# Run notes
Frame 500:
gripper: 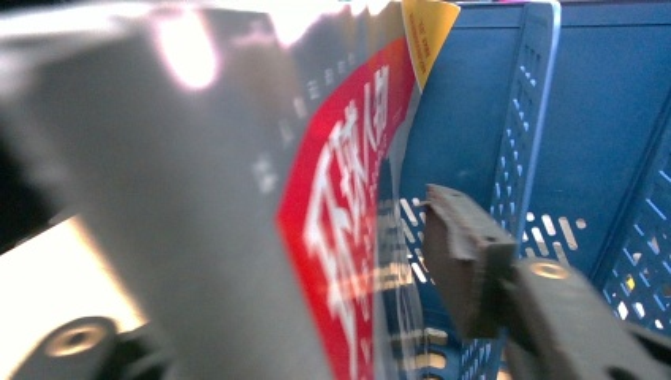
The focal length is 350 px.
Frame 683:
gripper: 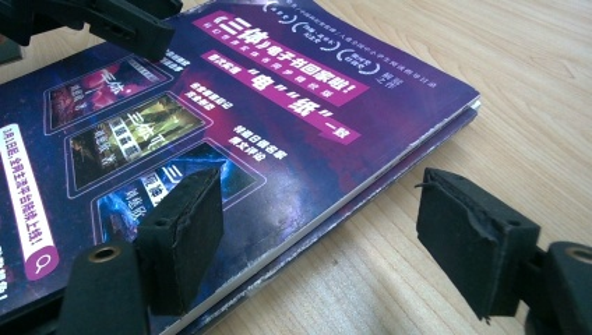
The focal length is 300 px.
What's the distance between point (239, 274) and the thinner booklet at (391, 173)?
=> 3.0 in.
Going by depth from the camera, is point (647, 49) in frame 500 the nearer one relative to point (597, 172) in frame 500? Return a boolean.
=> True
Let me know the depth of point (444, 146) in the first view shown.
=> 9.8 in.
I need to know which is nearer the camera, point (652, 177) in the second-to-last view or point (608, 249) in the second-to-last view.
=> Point (652, 177) in the second-to-last view.
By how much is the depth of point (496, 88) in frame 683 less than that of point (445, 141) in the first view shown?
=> 2.1 in.
